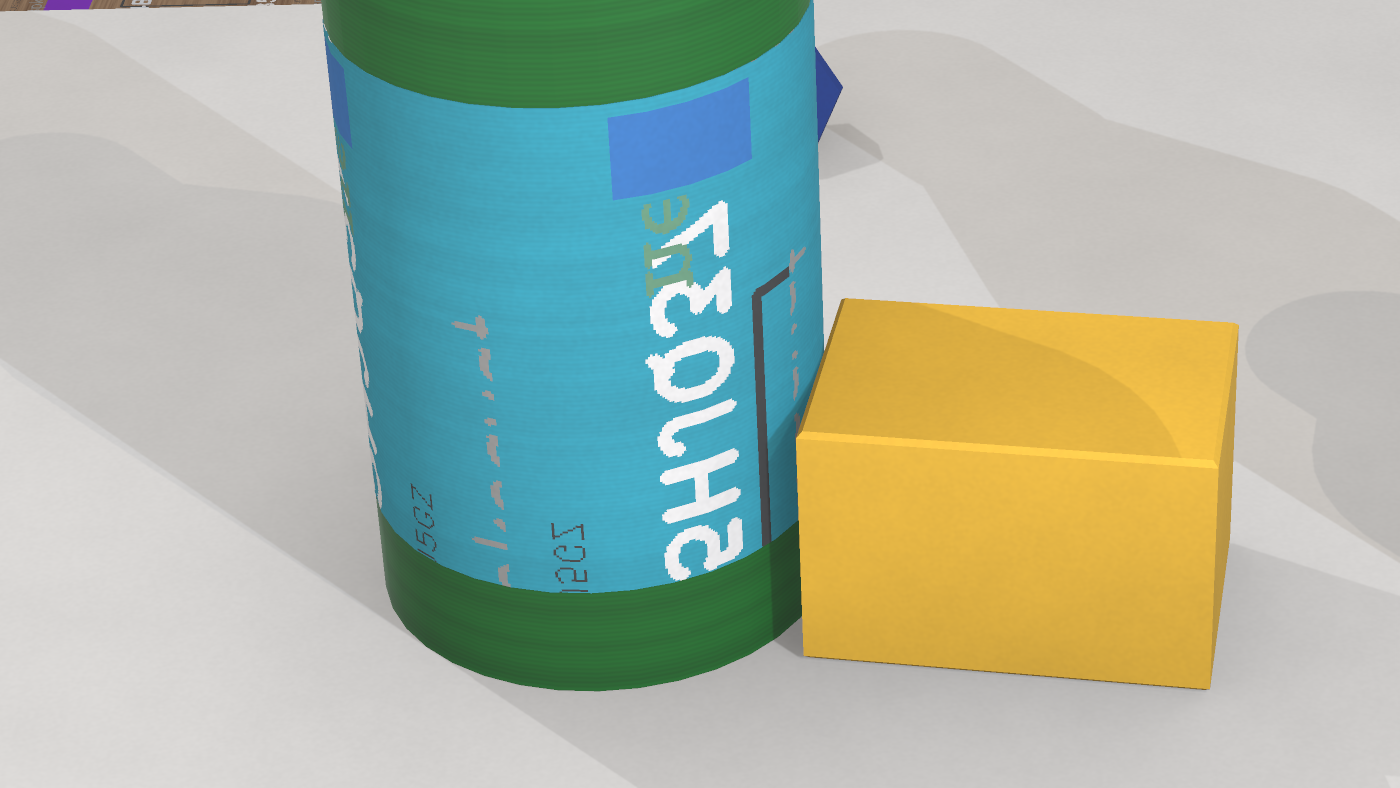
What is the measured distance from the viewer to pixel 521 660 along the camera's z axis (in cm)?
44.4

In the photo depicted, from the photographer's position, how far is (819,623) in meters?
0.45

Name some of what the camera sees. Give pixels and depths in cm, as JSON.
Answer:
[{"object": "block", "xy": [1018, 492], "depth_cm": 42.9}]

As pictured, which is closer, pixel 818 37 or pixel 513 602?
pixel 513 602

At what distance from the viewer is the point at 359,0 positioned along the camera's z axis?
406 millimetres

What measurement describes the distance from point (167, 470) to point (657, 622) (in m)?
0.09

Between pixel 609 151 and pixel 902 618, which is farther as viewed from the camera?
pixel 902 618

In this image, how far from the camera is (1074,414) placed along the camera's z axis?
1.416 ft

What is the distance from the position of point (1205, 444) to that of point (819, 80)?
14.9 centimetres

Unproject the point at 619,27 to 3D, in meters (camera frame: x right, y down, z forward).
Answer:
(-0.009, -0.041, 0.397)

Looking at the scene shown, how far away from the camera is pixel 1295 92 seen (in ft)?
1.88

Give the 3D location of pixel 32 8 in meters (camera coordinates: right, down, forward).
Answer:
(-0.485, -0.280, 2.594)

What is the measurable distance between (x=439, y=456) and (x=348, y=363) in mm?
84

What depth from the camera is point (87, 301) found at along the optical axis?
0.53 meters

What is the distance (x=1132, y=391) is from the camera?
0.43 meters

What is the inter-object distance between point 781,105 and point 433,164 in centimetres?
4.1

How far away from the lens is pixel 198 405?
0.51 meters

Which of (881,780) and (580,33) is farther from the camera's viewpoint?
(881,780)
